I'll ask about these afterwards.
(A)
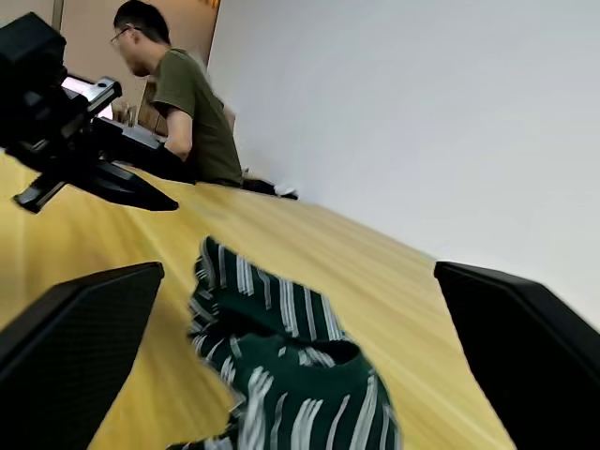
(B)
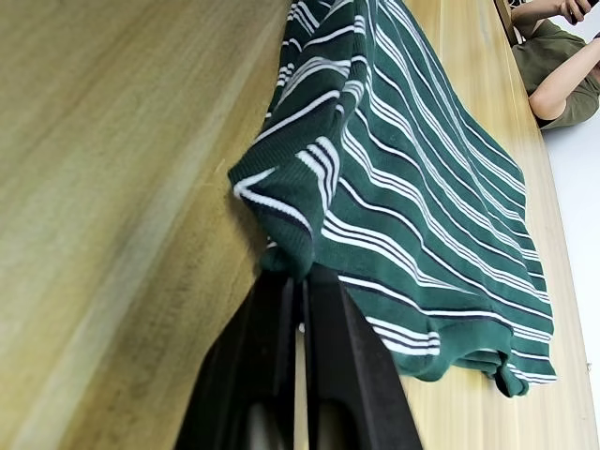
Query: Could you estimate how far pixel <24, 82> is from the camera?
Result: 2.6 in, roughly.
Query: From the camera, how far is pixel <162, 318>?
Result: Roughly 3.2 in from the viewpoint.
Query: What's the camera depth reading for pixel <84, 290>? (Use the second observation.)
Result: About 2.7 in from the camera.
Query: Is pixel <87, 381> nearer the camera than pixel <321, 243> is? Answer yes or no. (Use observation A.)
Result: yes
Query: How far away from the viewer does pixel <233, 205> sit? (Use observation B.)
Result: It's 3.8 in away.
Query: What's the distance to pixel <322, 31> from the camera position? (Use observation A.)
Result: It's roughly 42.2 in from the lens.
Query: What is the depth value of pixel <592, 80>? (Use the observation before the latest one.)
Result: It's about 22.2 in away.
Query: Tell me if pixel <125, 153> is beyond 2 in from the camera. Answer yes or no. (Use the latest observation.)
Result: yes
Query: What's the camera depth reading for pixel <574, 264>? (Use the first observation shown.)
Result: Somewhere near 24.2 in.
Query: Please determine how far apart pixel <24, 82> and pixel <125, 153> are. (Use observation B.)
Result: My estimate is 1.0 in.
